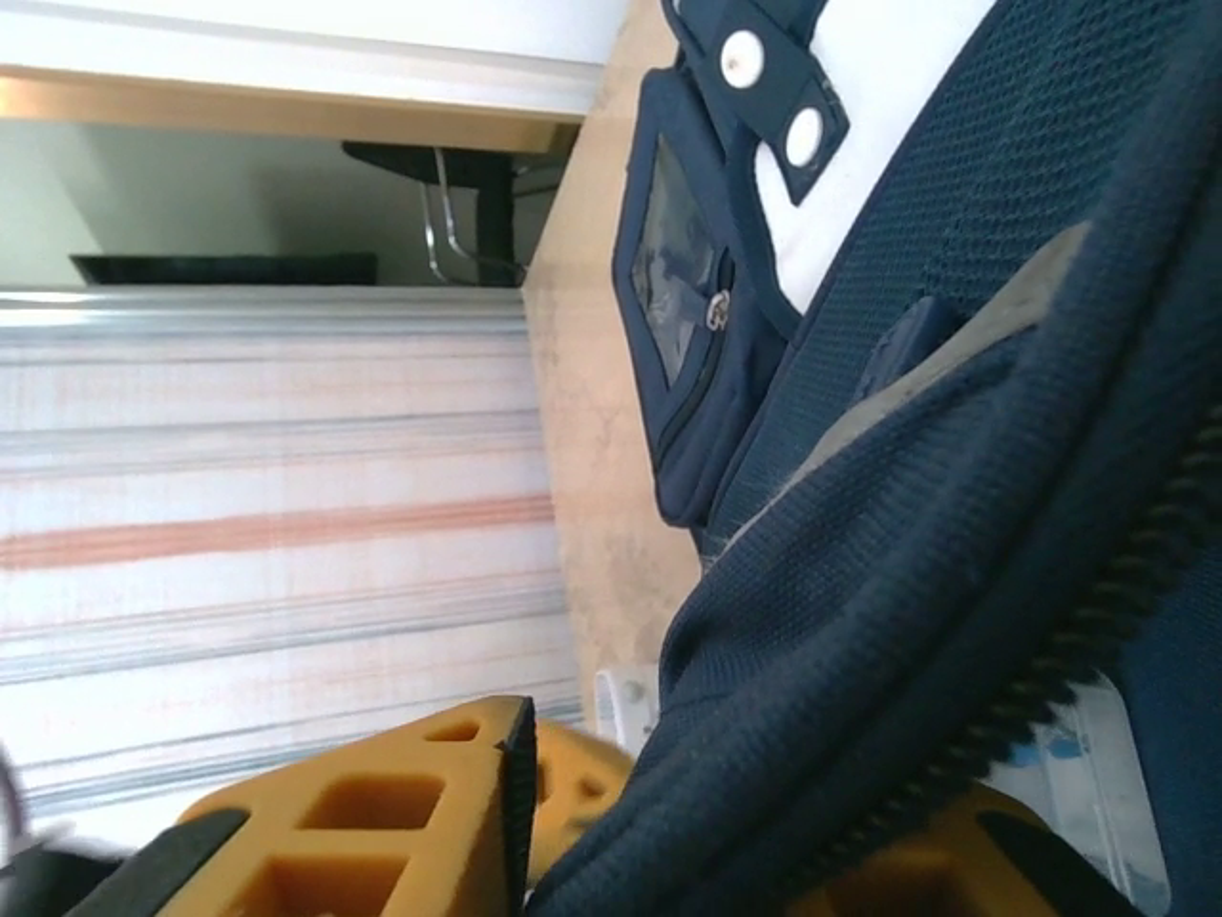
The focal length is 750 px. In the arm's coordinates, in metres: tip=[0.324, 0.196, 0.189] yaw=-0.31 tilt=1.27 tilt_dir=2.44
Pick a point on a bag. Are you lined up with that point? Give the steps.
Bag: pixel (944, 539)
Spot straight below the gripper: (1077, 655)
Offset right in the picture ≈ 0.042 m (measured parallel to the ground, though from here the point appears left of the landing spot)
Offset up in the picture ≈ 0.031 m
Picture right, in the arm's axes = (cos(yaw), sin(yaw)) = (cos(-0.31), sin(-0.31)) = (0.952, -0.305)
Picture up, in the arm's axes = (-sin(yaw), cos(yaw)) = (0.305, 0.952)
Move = offset right × picture right + offset up × picture up = 0.042 × (0.952, -0.305) + 0.031 × (0.305, 0.952) = (0.049, 0.017) m
Target = tip + move = (0.324, 0.196) + (0.049, 0.017) = (0.373, 0.213) m
Length of the move = √(0.049² + 0.017²) = 0.052 m
Lined up (within 0.02 m)? 0.052 ≥ 0.02, so no
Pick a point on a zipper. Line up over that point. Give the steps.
Zipper: pixel (1173, 530)
Spot straight below the gripper: (1077, 655)
Offset right in the picture ≈ 0.049 m
Offset up in the picture ≈ 0.033 m
Picture right, in the arm's axes = (cos(yaw), sin(yaw)) = (cos(-0.31), sin(-0.31)) = (0.952, -0.305)
Picture up, in the arm's axes = (-sin(yaw), cos(yaw)) = (0.305, 0.952)
Move = offset right × picture right + offset up × picture up = 0.049 × (0.952, -0.305) + 0.033 × (0.305, 0.952) = (0.057, 0.016) m
Target = tip + move = (0.324, 0.196) + (0.057, 0.016) = (0.381, 0.212) m
Length of the move = √(0.057² + 0.016²) = 0.059 m
Lined up to begin with (within 0.02 m)? 0.059 ≥ 0.02, so no
